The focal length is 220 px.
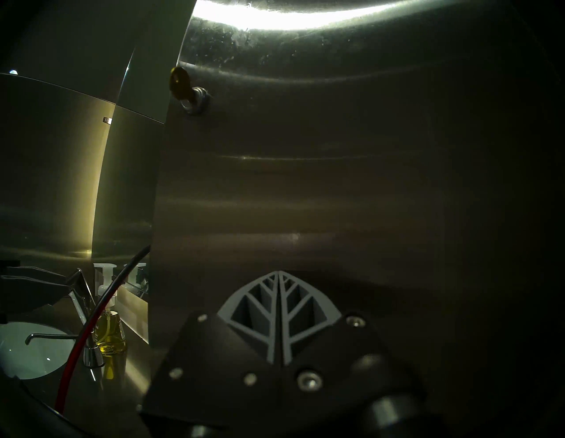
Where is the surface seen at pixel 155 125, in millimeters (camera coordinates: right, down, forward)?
(-583, -425, 946)

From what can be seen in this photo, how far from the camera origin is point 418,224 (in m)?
0.128

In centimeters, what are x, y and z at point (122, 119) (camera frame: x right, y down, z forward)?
(-70.0, -42.5, 85.0)

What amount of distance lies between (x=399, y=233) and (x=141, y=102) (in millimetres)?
1166

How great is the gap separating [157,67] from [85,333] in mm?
1158

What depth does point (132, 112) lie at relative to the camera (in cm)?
87.3

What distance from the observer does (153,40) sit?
0.865 m

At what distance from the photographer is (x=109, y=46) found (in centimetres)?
74.8

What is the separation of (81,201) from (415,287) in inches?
43.86

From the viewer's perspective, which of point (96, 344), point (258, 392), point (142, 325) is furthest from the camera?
point (142, 325)

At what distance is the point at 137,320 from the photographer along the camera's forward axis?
0.498 m

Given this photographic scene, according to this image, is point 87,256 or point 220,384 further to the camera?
point 87,256

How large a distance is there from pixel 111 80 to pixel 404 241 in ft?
4.003

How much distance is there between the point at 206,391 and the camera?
0.046 metres

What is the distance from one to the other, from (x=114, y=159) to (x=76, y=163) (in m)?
0.159

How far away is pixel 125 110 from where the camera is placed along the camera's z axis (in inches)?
33.68

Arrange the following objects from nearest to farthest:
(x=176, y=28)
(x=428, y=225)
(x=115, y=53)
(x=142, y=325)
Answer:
(x=428, y=225) → (x=142, y=325) → (x=115, y=53) → (x=176, y=28)

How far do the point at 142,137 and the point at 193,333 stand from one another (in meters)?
1.097

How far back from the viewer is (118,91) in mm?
816

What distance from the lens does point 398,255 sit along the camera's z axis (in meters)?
0.128

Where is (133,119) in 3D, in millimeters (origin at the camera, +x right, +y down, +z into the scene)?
(-663, -437, 883)

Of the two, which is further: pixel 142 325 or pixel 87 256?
pixel 87 256

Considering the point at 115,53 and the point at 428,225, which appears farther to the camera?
the point at 115,53
